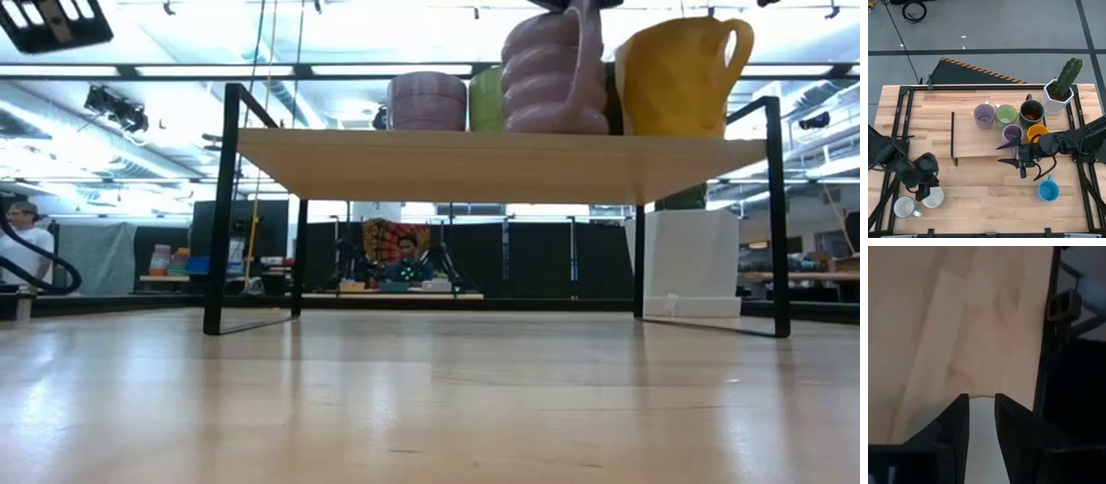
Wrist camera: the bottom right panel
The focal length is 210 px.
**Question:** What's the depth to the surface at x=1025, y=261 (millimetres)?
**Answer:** About 389 mm

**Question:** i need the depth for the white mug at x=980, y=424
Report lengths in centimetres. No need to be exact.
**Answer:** About 16 cm

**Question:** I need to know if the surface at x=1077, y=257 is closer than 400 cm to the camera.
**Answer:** Yep

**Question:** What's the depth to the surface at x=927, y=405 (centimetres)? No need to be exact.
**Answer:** About 26 cm

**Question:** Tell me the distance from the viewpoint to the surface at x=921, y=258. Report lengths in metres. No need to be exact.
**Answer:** About 0.29 m

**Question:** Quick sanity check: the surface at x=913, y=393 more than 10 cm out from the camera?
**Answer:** Yep

